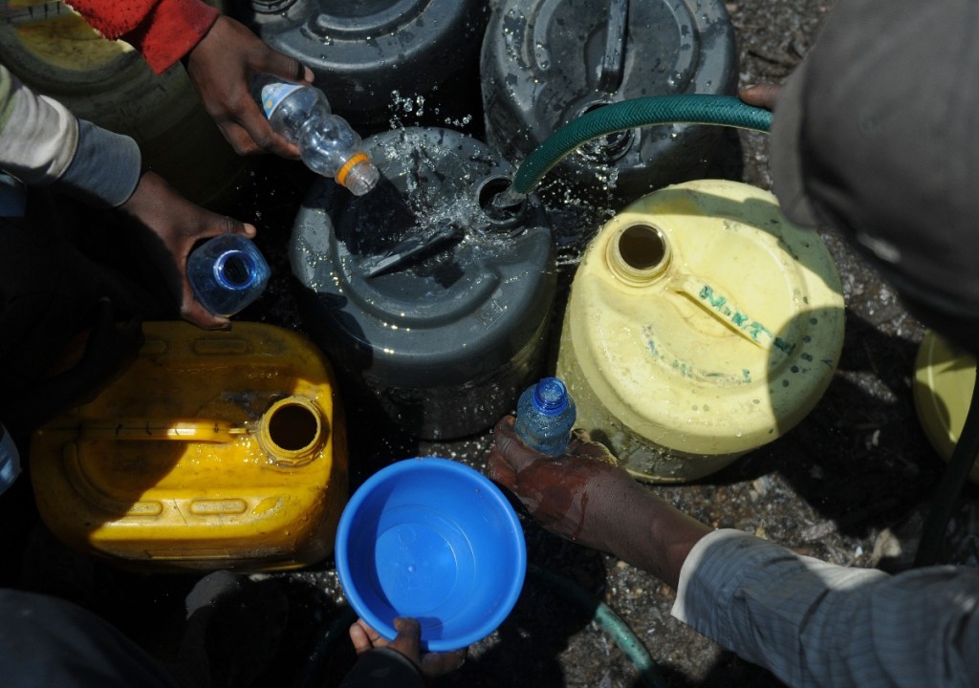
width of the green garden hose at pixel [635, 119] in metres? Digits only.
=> 0.026
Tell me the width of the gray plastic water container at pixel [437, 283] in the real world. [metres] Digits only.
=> 0.273
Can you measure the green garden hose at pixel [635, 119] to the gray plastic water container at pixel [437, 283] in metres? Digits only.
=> 0.267
